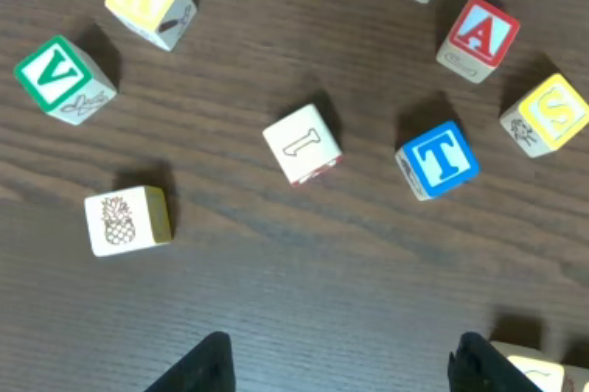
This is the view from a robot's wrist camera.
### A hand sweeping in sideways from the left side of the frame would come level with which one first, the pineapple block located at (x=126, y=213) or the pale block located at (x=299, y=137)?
the pineapple block

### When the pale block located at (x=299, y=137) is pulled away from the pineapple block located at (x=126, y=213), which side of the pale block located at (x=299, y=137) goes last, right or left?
left

